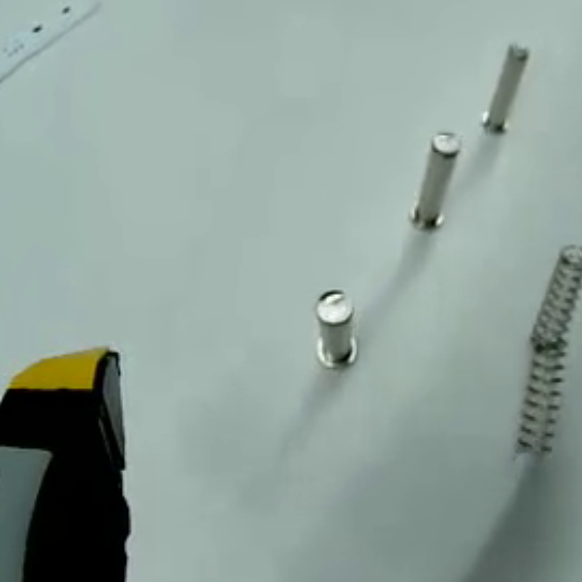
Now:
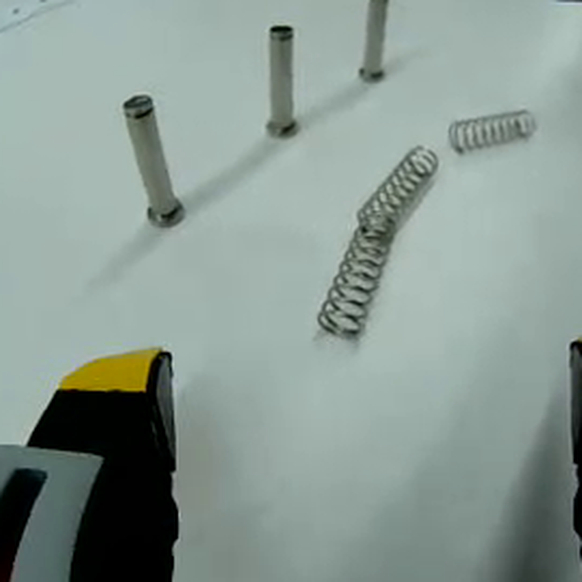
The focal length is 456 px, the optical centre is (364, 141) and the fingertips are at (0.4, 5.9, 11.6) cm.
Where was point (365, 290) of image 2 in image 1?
[548, 406]
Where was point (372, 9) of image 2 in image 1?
[506, 66]
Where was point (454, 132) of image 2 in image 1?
out of view
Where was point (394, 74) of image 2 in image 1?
[511, 118]
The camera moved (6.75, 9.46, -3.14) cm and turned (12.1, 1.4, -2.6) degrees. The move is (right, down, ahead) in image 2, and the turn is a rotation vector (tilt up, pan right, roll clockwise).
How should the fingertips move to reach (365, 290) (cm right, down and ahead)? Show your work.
In image 1: (548, 406)
Lens distortion: too large to triangulate
Depth: about 16.8 cm
Right of the camera: about 0.0 cm
Down from the camera: about 5.7 cm
Offset = (right, down, depth) - fingertips = (0.0, 5.7, 16.8) - (0.4, 5.9, 11.6) = (-0.4, -0.2, 5.2) cm
Between the fingers? no
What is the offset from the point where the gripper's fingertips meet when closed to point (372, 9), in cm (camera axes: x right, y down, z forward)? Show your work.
In image 1: (506, 66)
Lens distortion: small
Corrected for the turn = (506, 66) rotated by (-12.1, -1.4, 2.6) degrees = (493, 169)
Shift in y = 169 - 9 = 160 px
Pixels from centre = 169 - 141 = 28 px
Depth = (focal length * move down - pixels from centre * move ahead) / shift = (456 * 9.46 - 28 * (-3.14)) / 160 = (4313.76 - (-87.92)) / 160 = 4401.68 / 160 = 27.5 cm
Right of the camera: about 0.5 cm
Down from the camera: about -8.2 cm
Offset = (right, down, depth) - fingertips = (0.5, -8.2, 27.5) - (0.4, 5.9, 11.6) = (0.1, -14.1, 15.9) cm
Between the fingers? no
